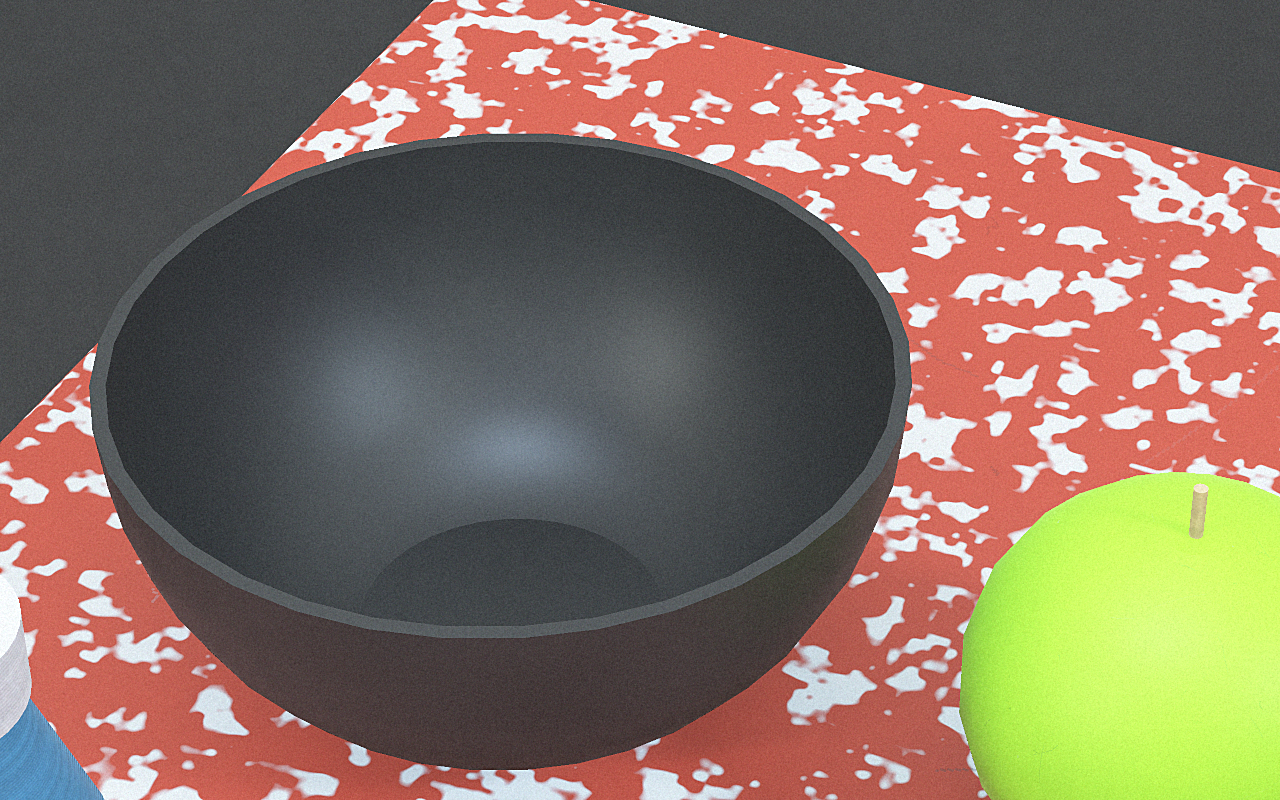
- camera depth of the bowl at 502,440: 28.9 inches
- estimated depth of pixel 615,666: 24.2 inches
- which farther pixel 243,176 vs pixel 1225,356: pixel 243,176
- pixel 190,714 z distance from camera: 27.1 inches
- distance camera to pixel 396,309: 28.8 inches
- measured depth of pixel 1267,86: 100.3 inches
